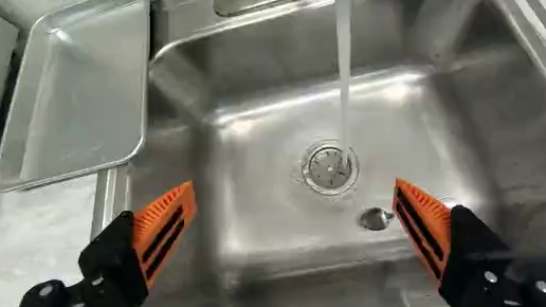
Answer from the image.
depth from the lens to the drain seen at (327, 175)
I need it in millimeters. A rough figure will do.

around 509 millimeters

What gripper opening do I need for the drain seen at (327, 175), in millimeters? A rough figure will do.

around 112 millimeters

